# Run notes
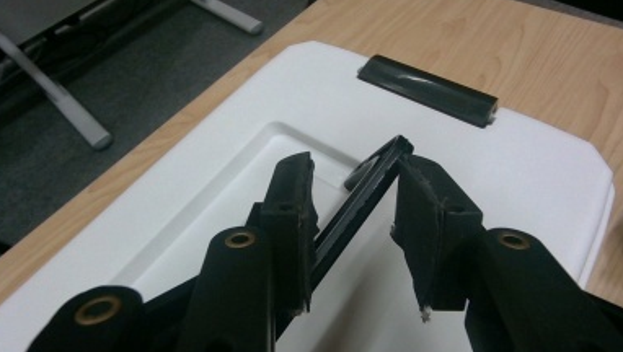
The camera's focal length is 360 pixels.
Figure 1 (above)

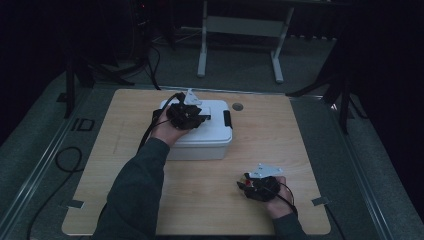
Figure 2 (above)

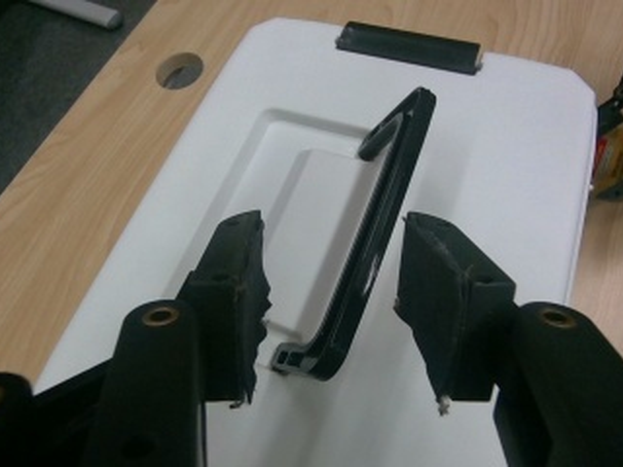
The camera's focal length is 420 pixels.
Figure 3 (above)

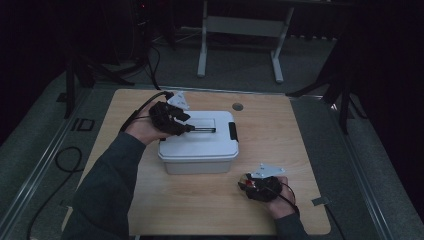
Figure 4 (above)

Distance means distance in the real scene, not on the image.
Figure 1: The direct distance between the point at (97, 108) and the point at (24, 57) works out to 0.27 meters.
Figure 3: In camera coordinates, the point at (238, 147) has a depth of 0.19 meters.
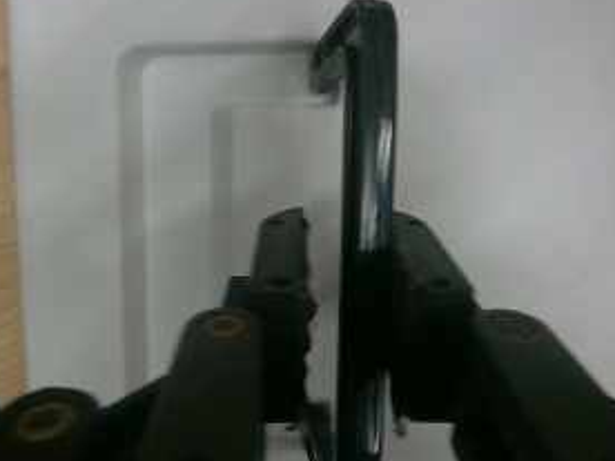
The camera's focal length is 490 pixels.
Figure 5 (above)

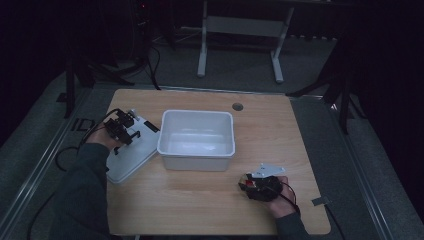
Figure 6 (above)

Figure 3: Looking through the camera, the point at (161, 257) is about 0.17 meters away.
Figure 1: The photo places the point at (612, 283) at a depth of 0.24 meters.
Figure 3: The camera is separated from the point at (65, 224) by 0.36 meters.
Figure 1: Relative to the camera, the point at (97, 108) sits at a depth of 1.36 meters.
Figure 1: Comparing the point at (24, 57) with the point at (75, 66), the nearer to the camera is the point at (24, 57).
